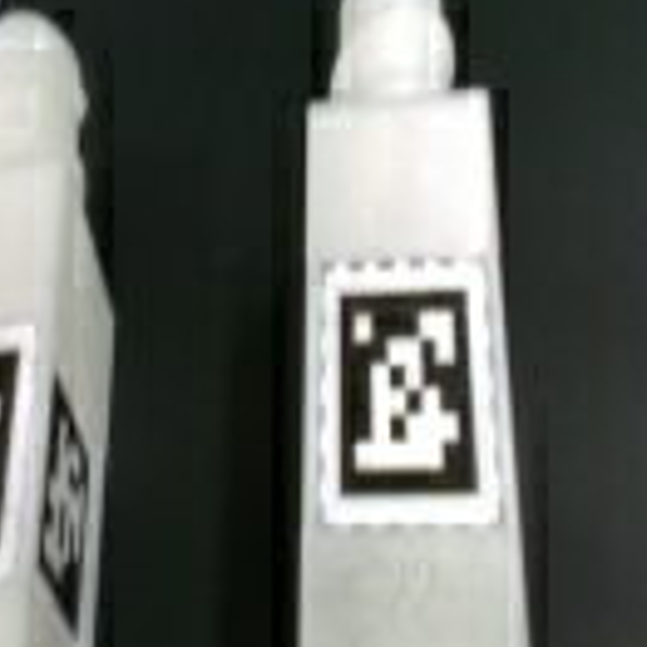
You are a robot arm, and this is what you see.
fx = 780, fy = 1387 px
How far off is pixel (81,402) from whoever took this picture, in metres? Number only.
0.139

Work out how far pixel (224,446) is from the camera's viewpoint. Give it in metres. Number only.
0.150

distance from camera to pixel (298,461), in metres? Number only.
0.148

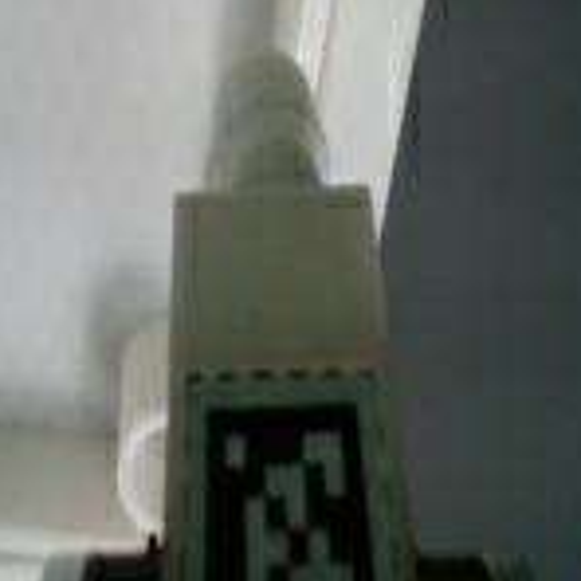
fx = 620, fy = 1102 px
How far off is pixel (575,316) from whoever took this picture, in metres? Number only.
0.239

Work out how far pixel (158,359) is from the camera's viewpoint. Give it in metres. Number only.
0.202

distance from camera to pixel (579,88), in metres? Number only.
0.201

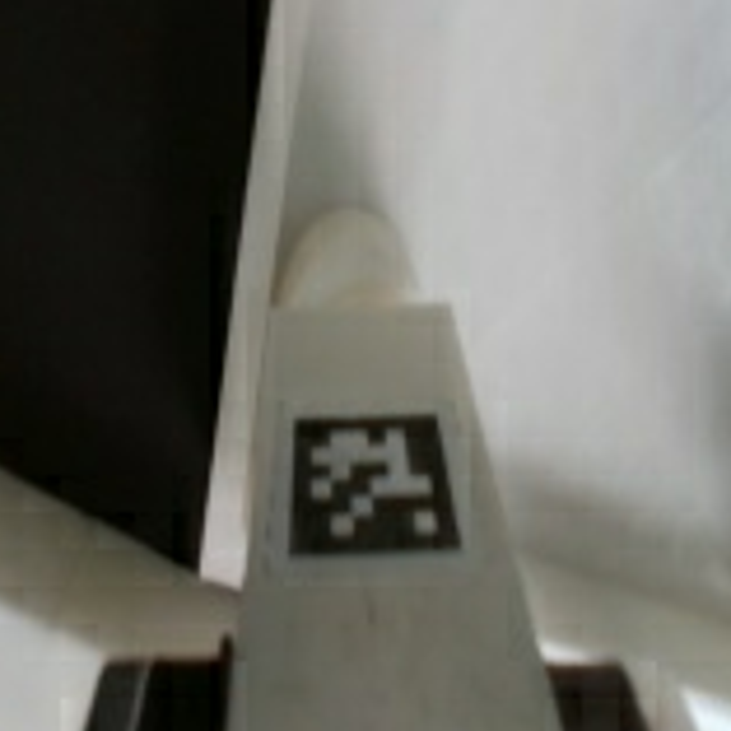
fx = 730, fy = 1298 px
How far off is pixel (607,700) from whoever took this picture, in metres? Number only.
0.078

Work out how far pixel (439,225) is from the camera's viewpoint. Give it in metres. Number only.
0.162

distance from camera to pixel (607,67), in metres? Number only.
0.161

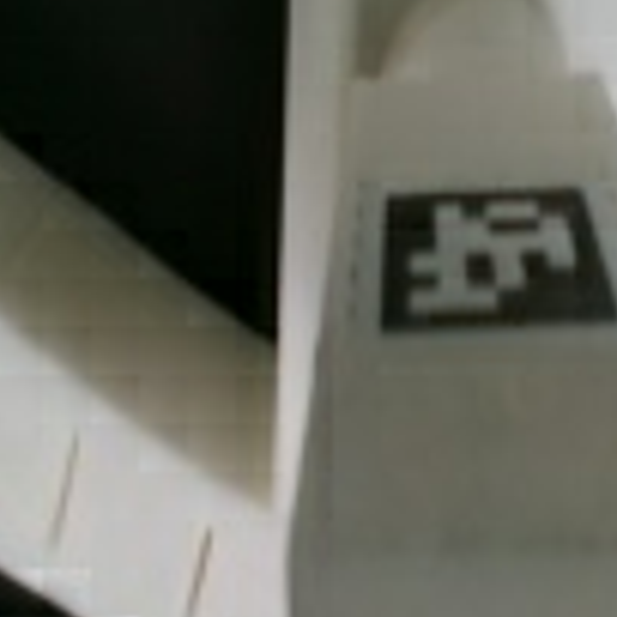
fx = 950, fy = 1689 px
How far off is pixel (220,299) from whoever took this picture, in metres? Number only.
0.163

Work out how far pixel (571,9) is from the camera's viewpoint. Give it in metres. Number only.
0.141

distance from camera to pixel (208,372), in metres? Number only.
0.151

